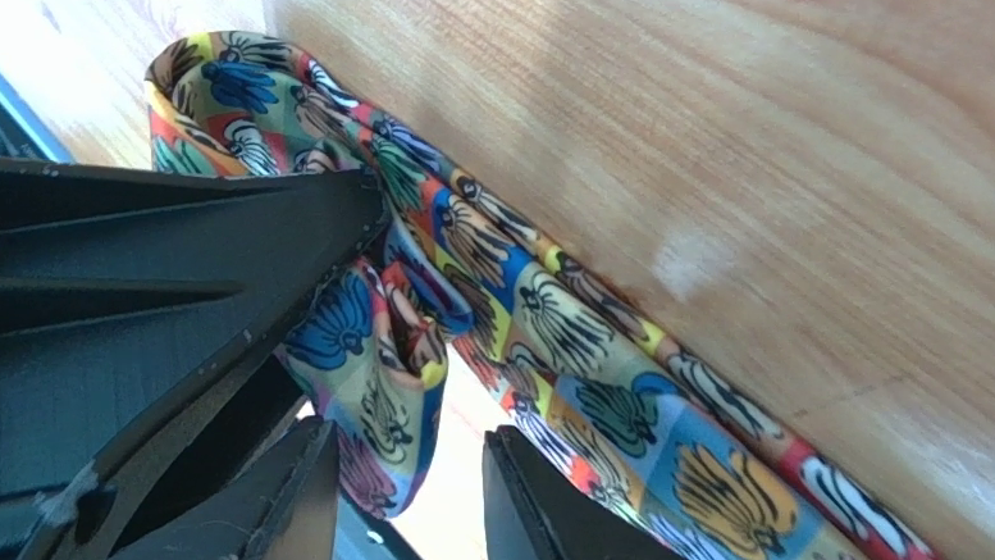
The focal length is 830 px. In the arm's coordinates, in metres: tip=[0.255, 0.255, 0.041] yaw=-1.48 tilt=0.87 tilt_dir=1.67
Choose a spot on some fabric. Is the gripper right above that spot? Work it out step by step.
Fabric: at (649, 431)
Going straight down, the gripper lands at: (405, 432)
Gap right in the image ≈ 0.034 m
Gap up in the image ≈ 0.018 m
Image right, in the arm's axes = (cos(yaw), sin(yaw)) = (cos(-1.48), sin(-1.48)) = (0.091, -0.996)
Image up, in the arm's axes = (-sin(yaw), cos(yaw)) = (0.996, 0.091)
Move = gap right · image right + gap up · image up = 0.034 · (0.091, -0.996) + 0.018 · (0.996, 0.091) = (0.021, -0.032) m
Target = tip + move = (0.255, 0.255) + (0.021, -0.032) = (0.276, 0.223) m
Distance to move = √(0.021² + (-0.032)²) = 0.038 m
Lined up (within 0.02 m)? 0.038 ≥ 0.02, so no
